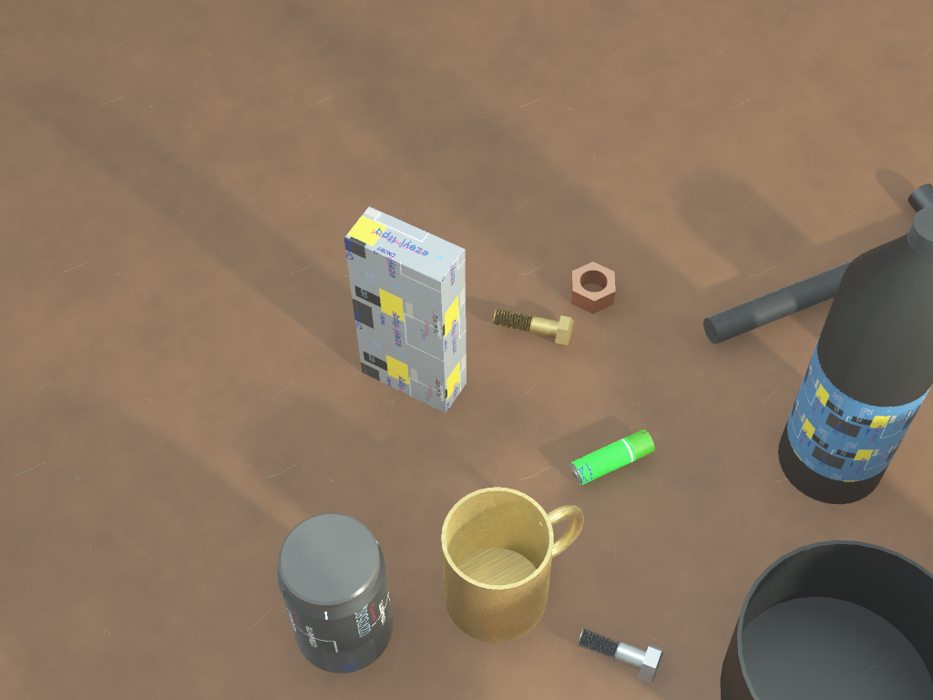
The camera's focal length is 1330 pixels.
distance camera to the jar at 335,592: 91.3 cm
farther of the bottle at 865,371 and the nut at 595,277: The nut
depth to the mug at 501,555: 106.7 cm
viewer distance to pixel 235,444: 113.1 cm
